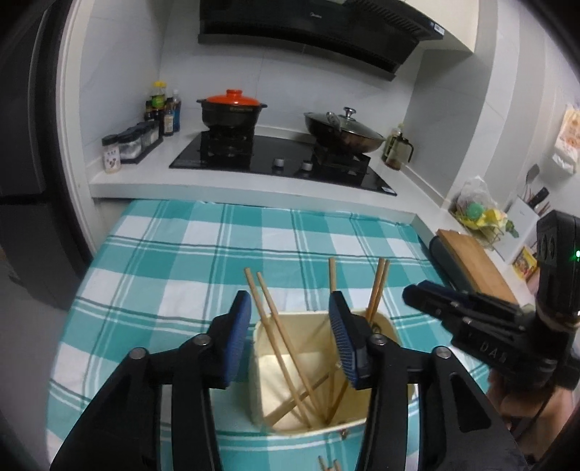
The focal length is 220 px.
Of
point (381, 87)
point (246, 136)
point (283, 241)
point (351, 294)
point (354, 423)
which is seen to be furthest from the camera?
point (381, 87)

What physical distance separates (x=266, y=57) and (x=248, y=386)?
1.113 meters

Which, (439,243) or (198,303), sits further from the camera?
(439,243)

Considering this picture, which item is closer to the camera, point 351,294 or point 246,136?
point 351,294

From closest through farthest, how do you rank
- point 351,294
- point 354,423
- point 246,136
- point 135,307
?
point 354,423, point 135,307, point 351,294, point 246,136

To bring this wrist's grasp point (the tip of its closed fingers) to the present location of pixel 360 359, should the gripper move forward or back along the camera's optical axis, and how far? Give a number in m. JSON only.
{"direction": "back", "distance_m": 0.055}

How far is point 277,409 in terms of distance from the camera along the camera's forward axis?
0.763 ft

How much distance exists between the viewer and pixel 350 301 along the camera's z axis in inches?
15.86

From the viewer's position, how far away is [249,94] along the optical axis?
85.0cm

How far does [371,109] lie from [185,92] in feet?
2.962

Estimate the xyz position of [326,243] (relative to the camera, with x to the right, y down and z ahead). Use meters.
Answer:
(0.091, 0.009, 0.522)

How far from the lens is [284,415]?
226mm

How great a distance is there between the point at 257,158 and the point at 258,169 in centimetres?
9.0

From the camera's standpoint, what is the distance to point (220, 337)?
86 mm

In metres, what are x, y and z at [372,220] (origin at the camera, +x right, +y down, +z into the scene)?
(0.252, -0.059, 0.640)

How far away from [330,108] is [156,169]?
821mm

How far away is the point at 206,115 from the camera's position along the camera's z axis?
2.052 feet

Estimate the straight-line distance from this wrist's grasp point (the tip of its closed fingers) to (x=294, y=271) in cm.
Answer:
30.6

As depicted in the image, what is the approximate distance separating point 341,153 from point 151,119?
2.527 feet

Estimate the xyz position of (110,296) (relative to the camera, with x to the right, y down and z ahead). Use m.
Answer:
(-0.313, 0.100, 0.292)

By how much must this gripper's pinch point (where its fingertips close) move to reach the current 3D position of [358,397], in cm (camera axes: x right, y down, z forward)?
(9.3, 17.4, 10.1)

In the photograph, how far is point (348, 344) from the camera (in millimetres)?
85

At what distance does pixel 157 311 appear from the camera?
1.002 ft

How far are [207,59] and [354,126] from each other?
0.714m

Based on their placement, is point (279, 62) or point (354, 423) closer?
point (354, 423)

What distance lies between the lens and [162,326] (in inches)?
11.33

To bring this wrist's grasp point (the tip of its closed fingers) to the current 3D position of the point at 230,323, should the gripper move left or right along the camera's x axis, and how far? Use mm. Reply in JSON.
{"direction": "left", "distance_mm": 26}
